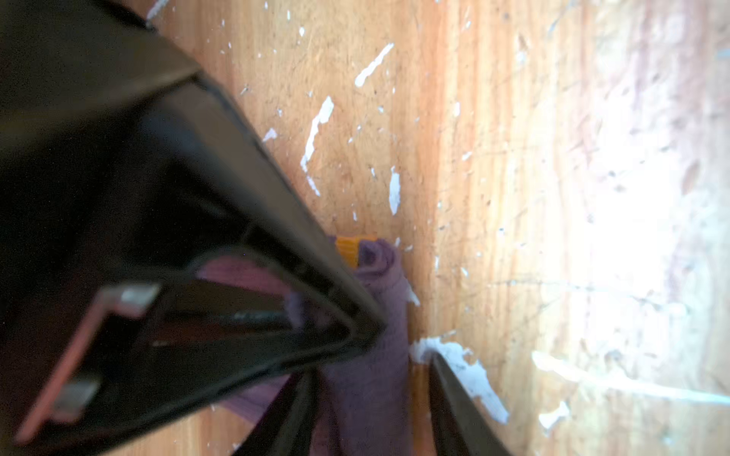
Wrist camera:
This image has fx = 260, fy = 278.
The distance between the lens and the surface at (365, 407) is 8.9cm.
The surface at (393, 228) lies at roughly 10.1cm from the camera.
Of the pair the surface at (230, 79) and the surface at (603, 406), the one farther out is the surface at (230, 79).
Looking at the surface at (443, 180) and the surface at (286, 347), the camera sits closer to the surface at (286, 347).
